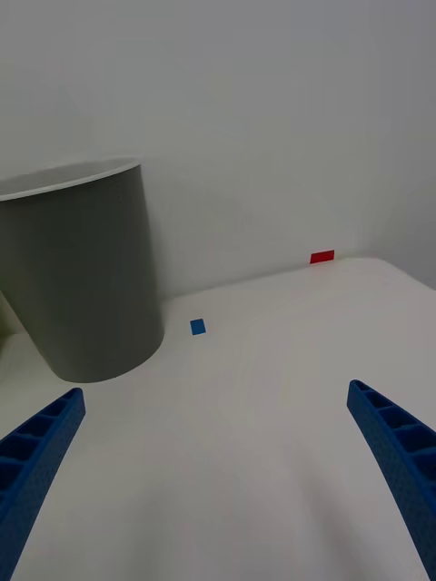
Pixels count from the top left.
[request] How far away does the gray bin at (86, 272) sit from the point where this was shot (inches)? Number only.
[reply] 14.0
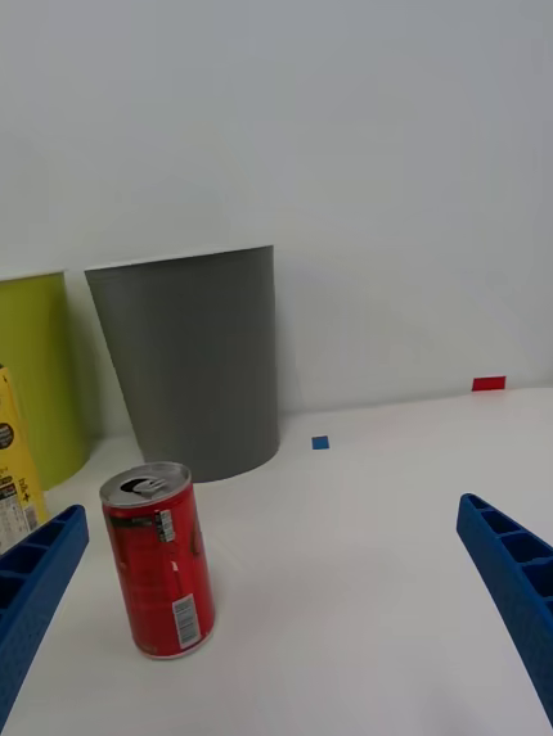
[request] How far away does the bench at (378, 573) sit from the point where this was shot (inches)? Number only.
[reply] 13.8
